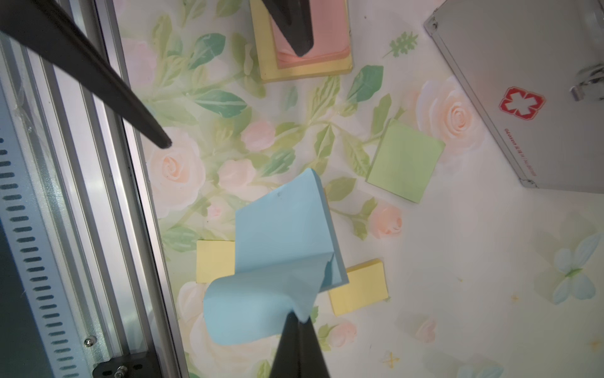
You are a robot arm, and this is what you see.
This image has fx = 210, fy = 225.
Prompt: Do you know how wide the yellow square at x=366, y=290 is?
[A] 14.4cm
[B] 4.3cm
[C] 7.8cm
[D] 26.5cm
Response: [C]

